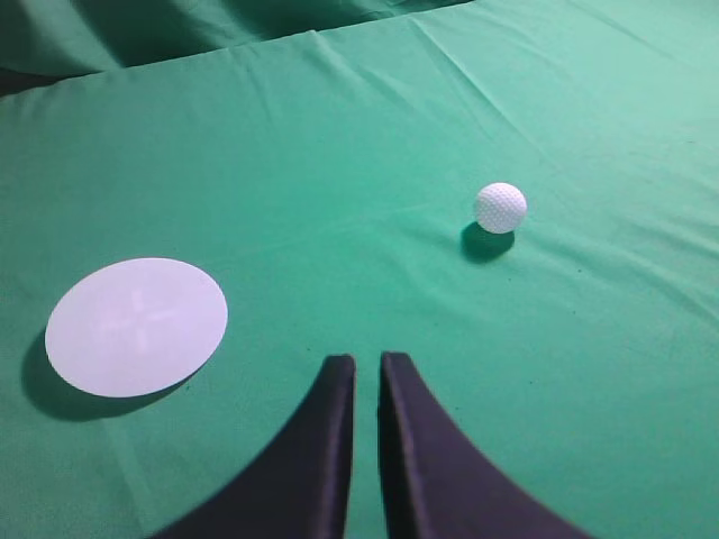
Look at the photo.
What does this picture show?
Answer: A green cloth surface holds a white round dish and a small white dimpled ball, with dark gripper fingers reaching in from the bottom edge.
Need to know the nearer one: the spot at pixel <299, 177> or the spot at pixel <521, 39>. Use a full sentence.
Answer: In the comparison between the spot at pixel <299, 177> and the spot at pixel <521, 39>, the closer to the camera is the spot at pixel <299, 177>.
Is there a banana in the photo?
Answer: No, there isn't one.
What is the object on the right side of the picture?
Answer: A white golf ball
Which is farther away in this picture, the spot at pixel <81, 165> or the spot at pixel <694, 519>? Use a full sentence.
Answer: Checking the spot at pixel <81, 165> against the spot at pixel <694, 519>, the farther from the camera turns out to be the spot at pixel <81, 165>.
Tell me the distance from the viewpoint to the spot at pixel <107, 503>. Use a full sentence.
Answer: The range from the camera to the spot at pixel <107, 503> is 12.4 inches.
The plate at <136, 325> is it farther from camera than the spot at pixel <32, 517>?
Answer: yes
